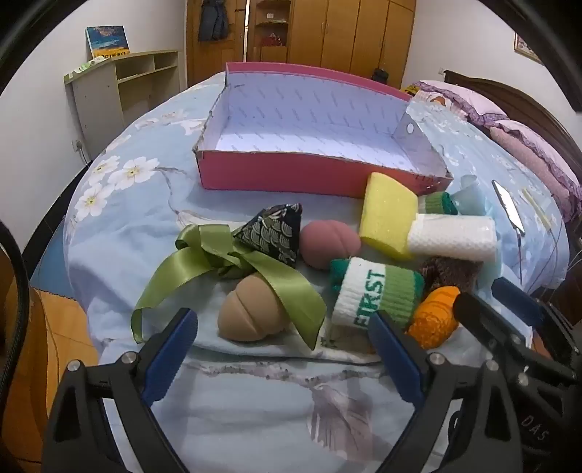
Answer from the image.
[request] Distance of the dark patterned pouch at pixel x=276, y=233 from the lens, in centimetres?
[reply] 15.8 cm
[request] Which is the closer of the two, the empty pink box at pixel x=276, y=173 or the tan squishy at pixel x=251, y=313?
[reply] The tan squishy
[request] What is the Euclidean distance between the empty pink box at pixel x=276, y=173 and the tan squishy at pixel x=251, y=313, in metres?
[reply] 0.126 m
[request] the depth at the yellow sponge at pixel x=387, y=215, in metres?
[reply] 0.170 m
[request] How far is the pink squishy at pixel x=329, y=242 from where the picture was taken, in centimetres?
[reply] 15.6 cm
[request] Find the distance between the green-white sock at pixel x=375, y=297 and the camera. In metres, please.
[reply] 0.126 m
